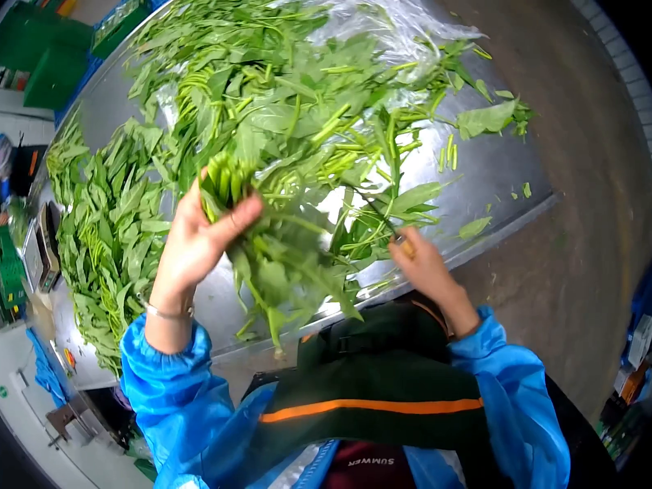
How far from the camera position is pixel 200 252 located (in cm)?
18.4

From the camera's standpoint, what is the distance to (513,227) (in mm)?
446

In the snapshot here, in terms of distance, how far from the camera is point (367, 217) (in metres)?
0.48

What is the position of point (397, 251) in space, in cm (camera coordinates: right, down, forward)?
(10.8, 1.0, 36.9)

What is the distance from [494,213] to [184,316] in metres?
0.57

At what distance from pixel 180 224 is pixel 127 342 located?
0.18 m

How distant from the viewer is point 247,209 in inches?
8.07

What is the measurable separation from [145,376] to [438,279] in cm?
38.9

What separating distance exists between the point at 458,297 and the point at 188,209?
346mm

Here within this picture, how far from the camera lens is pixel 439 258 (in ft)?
1.12

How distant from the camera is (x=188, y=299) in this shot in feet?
0.72

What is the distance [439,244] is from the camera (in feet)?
1.59

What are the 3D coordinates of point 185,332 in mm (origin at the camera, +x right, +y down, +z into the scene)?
(-151, 96, 230)

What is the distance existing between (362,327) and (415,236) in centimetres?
16.8

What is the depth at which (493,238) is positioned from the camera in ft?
1.46

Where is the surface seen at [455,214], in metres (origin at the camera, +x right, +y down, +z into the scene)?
(0.267, -0.062, 0.466)

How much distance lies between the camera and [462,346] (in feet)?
0.99
